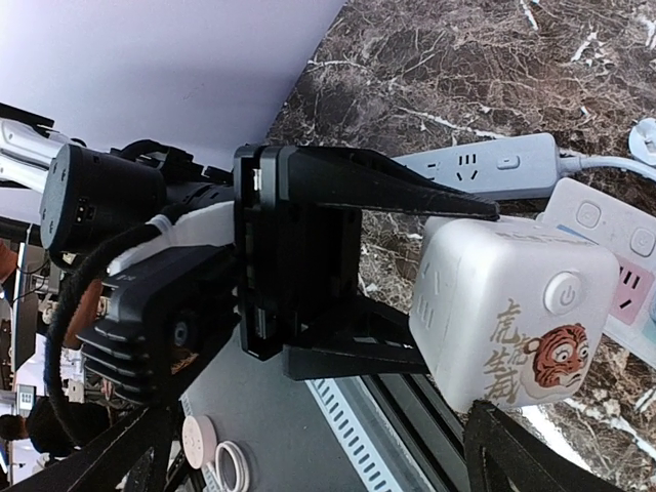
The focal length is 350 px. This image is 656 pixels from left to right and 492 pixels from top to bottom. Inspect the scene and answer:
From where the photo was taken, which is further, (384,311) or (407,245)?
(407,245)

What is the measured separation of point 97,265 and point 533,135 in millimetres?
273

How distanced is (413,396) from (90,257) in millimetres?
276

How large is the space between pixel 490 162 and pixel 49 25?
628 mm

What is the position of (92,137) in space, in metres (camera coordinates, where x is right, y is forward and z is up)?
(-0.400, 0.513, 0.193)

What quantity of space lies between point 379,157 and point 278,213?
2.09 inches

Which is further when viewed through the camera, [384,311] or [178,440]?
[178,440]

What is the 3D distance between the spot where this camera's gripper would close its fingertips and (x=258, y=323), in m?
0.08

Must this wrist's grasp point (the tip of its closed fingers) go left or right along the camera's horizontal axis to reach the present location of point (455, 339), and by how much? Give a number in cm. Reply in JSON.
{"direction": "right", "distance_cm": 4.0}

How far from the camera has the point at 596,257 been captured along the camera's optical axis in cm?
8.2

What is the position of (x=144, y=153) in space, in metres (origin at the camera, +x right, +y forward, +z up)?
(-0.126, 0.226, 0.068)

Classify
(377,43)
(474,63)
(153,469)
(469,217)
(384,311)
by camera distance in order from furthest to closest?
(377,43)
(474,63)
(384,311)
(469,217)
(153,469)

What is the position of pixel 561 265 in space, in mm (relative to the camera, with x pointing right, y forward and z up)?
(67, 81, -5)

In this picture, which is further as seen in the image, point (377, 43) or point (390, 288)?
point (377, 43)

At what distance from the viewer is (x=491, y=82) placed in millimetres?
278

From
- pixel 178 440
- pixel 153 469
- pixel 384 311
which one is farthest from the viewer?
pixel 178 440

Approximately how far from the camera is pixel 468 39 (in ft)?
0.99

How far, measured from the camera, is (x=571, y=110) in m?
0.22

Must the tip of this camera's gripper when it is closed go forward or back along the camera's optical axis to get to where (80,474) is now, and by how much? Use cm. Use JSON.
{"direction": "back", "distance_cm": 4.3}

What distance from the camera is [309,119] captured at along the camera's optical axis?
498 mm

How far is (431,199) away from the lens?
0.373 ft

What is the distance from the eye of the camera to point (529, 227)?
0.351 ft

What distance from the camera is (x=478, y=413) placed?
0.286ft

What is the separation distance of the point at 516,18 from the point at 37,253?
92.8 cm

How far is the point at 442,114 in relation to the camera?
0.32 m

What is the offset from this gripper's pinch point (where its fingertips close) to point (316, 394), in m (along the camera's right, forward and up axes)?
(-0.003, 0.278, -0.113)

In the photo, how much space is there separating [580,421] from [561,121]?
227mm
